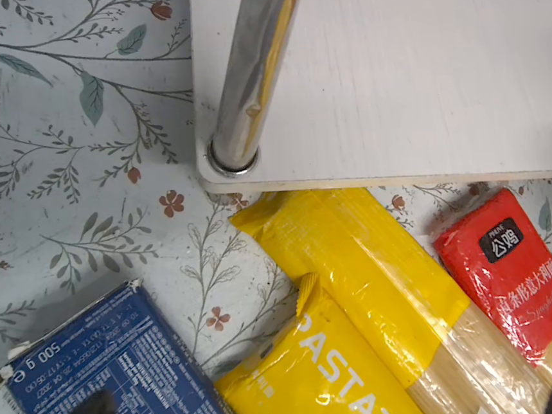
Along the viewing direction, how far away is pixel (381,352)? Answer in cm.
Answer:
Approximately 28.9 centimeters.
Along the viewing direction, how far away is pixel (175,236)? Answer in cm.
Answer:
Approximately 30.6 centimeters.
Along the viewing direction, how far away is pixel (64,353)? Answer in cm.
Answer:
Approximately 24.8 centimeters.
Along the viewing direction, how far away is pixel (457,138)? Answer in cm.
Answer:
Approximately 29.6 centimeters.
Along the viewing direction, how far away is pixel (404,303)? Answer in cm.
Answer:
Approximately 29.4 centimeters.
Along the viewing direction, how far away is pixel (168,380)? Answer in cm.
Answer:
Approximately 25.3 centimeters.
